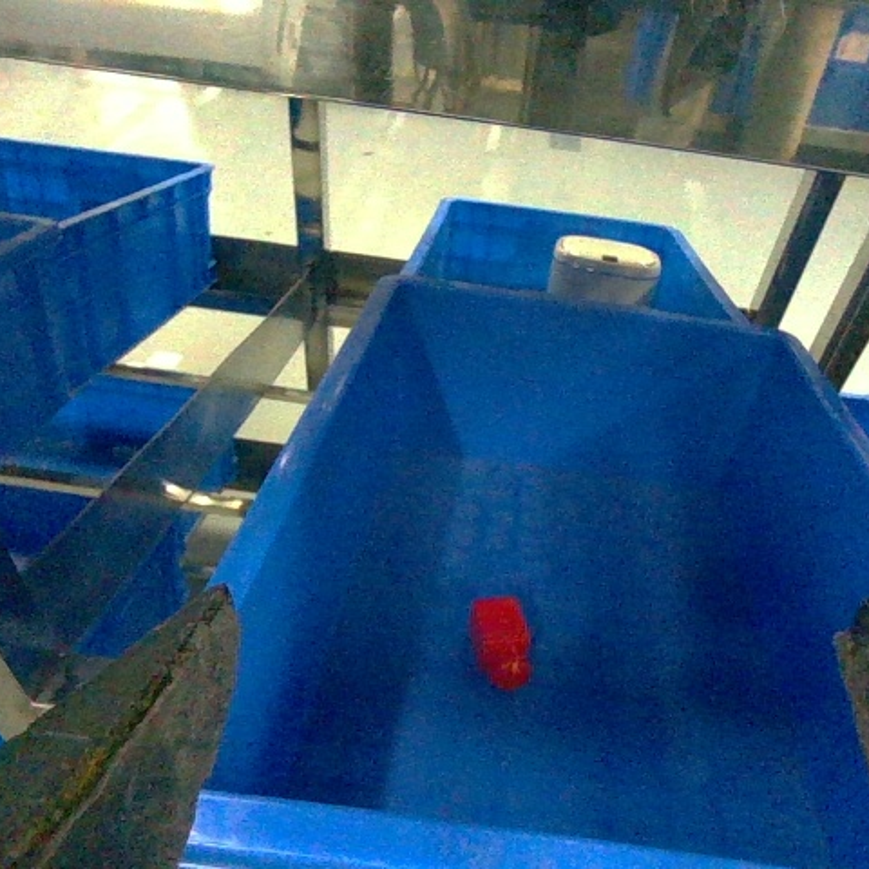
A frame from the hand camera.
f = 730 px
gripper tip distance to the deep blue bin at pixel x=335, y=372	388 millimeters
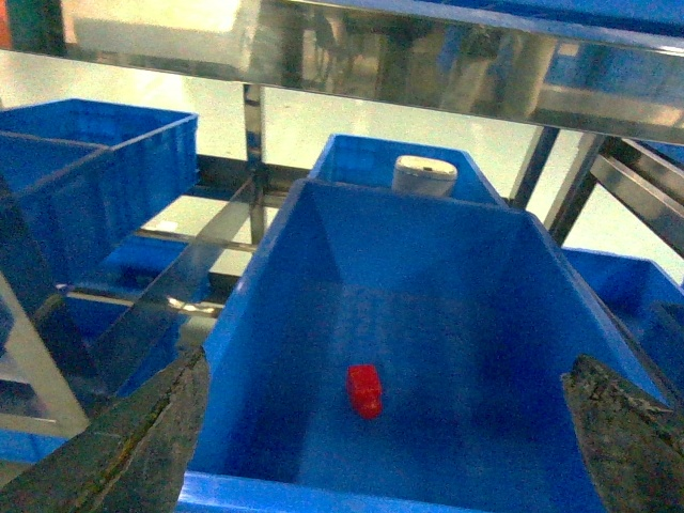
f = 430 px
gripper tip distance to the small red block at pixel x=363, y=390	395 millimeters
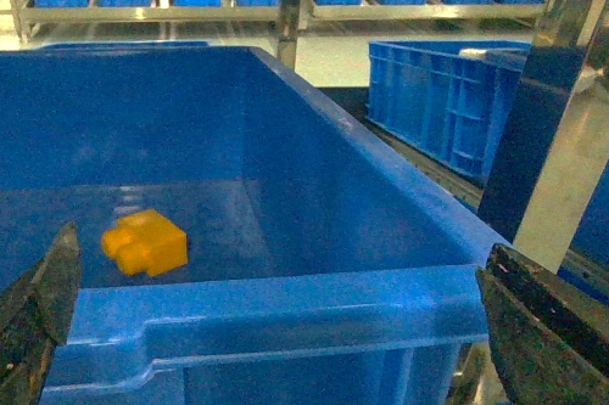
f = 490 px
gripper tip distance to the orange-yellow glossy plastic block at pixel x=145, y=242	333 millimeters
